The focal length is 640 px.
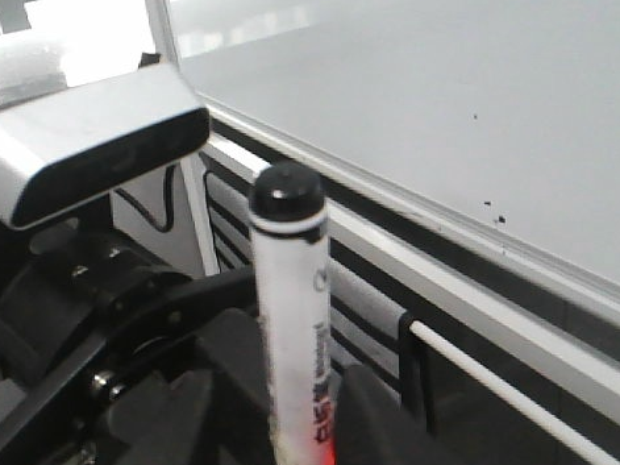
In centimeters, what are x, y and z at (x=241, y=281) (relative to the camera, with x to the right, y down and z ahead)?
(-2.5, 1.8, 23.5)

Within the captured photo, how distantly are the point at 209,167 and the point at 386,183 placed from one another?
349 mm

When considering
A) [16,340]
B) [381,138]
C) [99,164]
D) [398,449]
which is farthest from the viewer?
[381,138]

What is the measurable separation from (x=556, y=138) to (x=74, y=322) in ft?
0.736

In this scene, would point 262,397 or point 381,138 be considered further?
point 381,138

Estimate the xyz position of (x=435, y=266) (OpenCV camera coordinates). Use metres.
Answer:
(0.083, 0.023, 0.431)

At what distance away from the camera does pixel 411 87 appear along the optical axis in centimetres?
37.9

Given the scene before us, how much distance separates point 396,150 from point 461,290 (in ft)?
0.316

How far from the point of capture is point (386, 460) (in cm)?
8.5

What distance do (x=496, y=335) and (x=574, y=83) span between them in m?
0.159

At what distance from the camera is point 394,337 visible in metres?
0.497

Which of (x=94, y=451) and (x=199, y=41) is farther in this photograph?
(x=199, y=41)

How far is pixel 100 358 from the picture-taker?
0.188 meters

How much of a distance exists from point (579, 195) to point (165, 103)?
0.200 meters

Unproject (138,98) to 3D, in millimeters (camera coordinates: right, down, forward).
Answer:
(-51, -40, 190)

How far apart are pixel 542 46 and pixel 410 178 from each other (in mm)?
135

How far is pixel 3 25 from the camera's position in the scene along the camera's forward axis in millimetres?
1311

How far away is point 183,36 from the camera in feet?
2.216

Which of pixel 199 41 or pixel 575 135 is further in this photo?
pixel 199 41

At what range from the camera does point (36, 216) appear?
0.599 feet

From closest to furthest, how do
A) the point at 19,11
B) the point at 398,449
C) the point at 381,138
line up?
the point at 398,449 → the point at 381,138 → the point at 19,11

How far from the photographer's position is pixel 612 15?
25.9 cm

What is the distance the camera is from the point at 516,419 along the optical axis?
41.2 centimetres
